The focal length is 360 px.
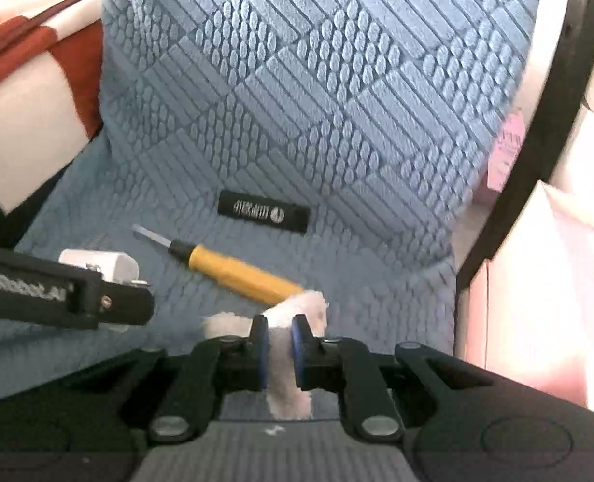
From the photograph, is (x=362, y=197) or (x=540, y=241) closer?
(x=540, y=241)

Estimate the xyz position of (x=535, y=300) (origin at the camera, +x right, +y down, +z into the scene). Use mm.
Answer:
(140, 35, 172)

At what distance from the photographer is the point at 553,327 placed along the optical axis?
14.1 cm

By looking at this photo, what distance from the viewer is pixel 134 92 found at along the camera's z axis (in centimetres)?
28.4

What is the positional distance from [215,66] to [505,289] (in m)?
0.28

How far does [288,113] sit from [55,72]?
0.23 m

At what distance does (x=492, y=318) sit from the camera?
0.22m

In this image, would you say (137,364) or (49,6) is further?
(49,6)

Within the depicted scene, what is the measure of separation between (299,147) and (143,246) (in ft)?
0.52

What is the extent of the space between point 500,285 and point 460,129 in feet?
0.39

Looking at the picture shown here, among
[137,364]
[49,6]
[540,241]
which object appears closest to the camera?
[137,364]

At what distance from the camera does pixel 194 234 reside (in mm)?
306

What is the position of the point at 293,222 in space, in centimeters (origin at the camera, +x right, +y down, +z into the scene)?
(-0.3, -1.7, 32.1)

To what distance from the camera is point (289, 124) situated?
278 millimetres

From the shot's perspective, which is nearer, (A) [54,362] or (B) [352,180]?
(A) [54,362]

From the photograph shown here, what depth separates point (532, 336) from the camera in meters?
0.16

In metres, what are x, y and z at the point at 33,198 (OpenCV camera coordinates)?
(-0.253, -0.041, 0.272)

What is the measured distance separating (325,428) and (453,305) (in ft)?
0.84

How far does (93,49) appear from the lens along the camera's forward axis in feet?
0.92

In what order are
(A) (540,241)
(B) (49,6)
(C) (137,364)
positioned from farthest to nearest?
(B) (49,6) > (A) (540,241) > (C) (137,364)

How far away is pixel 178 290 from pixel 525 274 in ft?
0.82

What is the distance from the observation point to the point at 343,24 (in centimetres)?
21.6

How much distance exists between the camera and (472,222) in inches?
12.34
